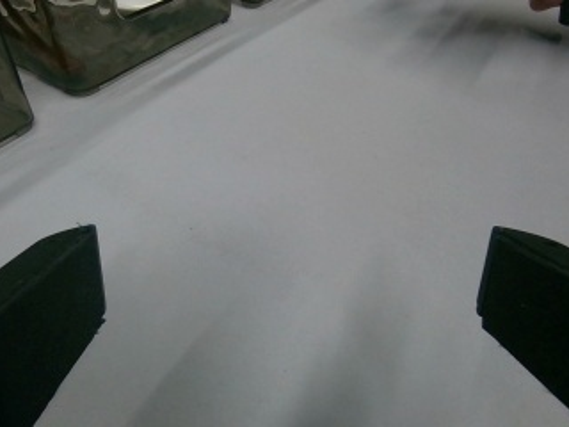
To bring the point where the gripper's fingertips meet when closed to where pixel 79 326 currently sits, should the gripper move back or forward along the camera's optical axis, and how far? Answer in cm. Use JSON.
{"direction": "back", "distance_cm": 4.0}

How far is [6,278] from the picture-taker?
62mm

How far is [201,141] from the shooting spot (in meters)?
0.20

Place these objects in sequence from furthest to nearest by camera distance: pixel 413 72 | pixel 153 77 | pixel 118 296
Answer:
pixel 413 72 > pixel 153 77 > pixel 118 296

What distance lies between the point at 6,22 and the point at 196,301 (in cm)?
18.2

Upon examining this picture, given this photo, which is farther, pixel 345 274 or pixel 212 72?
pixel 212 72

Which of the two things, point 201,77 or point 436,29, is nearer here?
point 201,77

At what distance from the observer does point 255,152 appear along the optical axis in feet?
0.65

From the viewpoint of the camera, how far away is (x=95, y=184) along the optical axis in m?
0.17

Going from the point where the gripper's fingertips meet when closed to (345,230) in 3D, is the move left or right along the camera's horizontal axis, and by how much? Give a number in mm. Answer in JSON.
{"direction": "right", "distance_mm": 25}

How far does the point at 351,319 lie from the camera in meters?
0.14

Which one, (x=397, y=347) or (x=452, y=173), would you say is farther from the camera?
(x=452, y=173)

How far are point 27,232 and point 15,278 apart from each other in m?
0.10

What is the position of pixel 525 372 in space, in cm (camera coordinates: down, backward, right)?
(5.6, -14.1, 8.4)

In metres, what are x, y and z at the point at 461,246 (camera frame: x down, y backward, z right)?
(0.015, -0.176, 0.078)

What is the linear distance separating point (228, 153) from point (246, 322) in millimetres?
90

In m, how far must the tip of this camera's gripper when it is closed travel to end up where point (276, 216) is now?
0.06

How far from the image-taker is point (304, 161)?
7.78 inches

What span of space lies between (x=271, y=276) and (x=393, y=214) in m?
0.07

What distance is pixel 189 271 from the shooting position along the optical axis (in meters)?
0.14

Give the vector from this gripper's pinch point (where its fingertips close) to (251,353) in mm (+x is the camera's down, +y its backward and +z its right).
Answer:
(39, -15, -12)

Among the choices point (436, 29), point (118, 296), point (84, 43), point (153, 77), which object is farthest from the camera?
point (436, 29)

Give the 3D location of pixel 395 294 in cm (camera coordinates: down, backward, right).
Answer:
(3.2, -15.4, 4.3)

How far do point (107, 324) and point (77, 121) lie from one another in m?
0.12

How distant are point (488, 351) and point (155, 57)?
0.778ft

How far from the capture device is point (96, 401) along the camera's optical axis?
4.38 inches

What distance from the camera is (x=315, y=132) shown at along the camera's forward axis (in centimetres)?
21.5
